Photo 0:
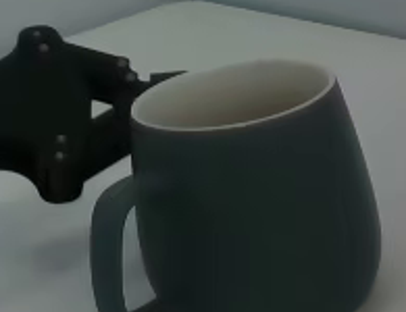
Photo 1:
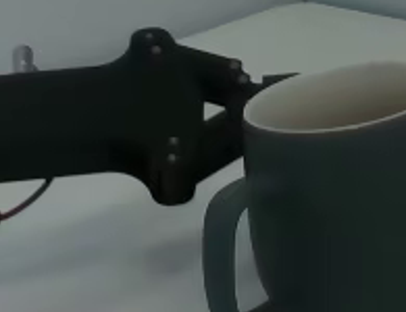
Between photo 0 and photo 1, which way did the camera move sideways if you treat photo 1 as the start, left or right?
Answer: Right.
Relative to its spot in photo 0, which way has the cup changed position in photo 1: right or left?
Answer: Right.
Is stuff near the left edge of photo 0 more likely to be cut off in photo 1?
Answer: No.
